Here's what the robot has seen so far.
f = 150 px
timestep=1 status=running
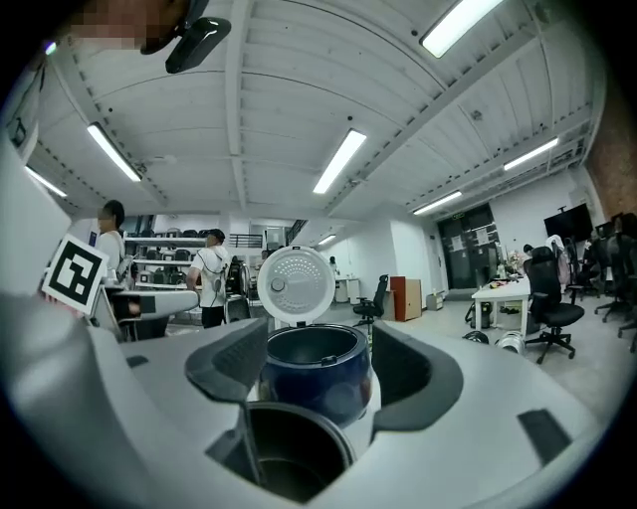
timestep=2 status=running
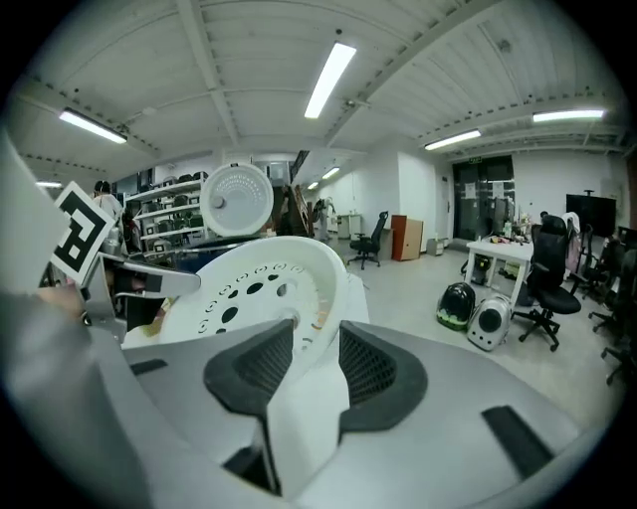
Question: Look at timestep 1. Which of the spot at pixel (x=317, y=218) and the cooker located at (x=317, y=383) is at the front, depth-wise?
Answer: the cooker located at (x=317, y=383)

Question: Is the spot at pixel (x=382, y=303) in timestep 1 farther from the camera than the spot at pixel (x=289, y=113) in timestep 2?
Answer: yep

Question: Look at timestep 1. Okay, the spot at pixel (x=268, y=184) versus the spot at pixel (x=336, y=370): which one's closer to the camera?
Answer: the spot at pixel (x=336, y=370)

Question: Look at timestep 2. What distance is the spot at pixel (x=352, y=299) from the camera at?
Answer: 0.46 metres

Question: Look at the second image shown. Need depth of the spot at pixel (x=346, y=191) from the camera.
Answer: 4.63 metres

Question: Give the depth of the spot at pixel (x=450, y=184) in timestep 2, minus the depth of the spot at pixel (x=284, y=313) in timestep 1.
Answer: 2.84 metres

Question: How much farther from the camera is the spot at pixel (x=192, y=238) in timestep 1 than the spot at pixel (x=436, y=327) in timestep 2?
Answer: 1.17 metres

